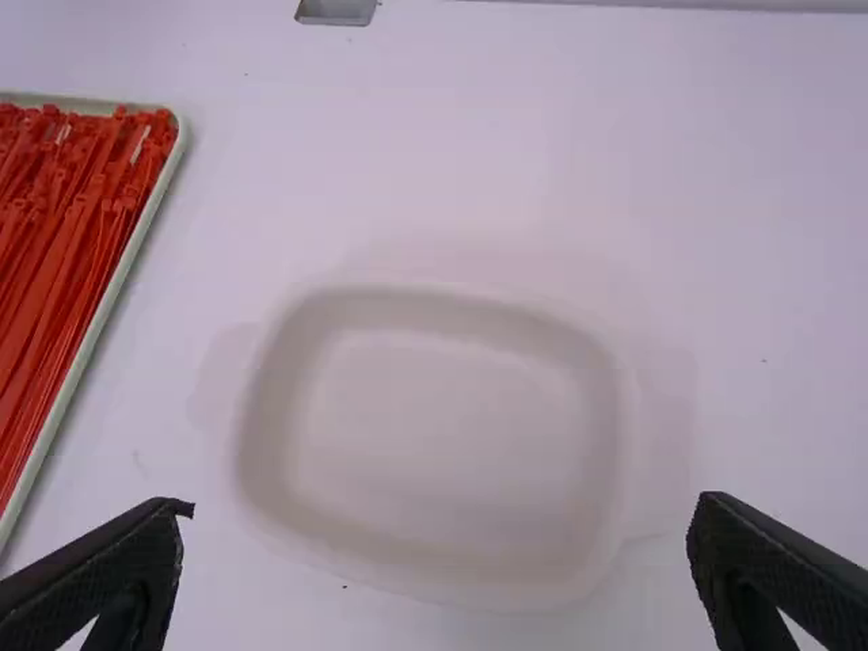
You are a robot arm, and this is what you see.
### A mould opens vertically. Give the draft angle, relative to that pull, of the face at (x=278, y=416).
roughly 20 deg

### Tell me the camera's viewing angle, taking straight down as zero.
roughly 23 deg

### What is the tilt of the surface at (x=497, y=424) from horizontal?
roughly 1 deg

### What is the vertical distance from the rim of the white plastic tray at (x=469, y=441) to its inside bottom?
roughly 3.9 centimetres

